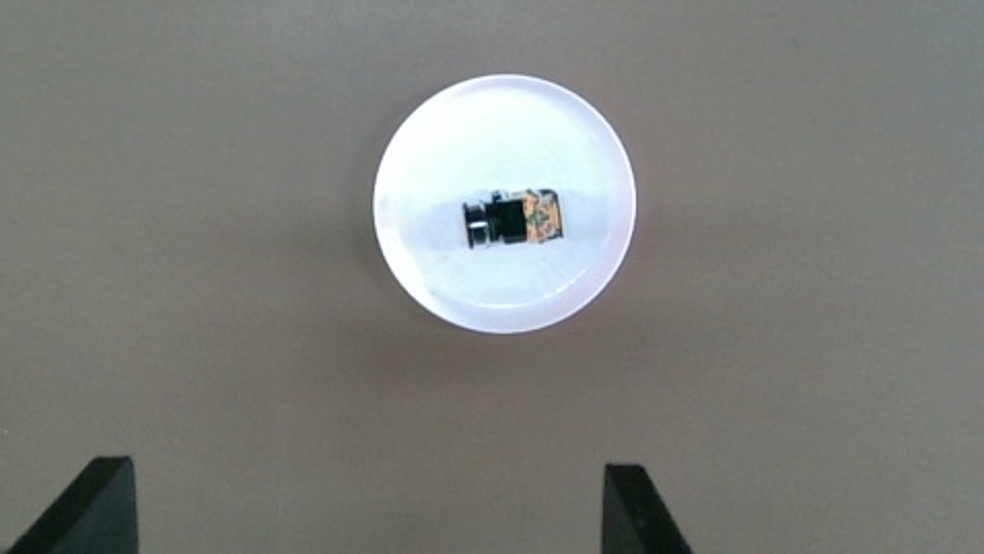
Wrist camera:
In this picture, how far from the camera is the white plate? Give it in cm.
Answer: 56.8
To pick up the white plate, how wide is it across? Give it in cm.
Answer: 18.4
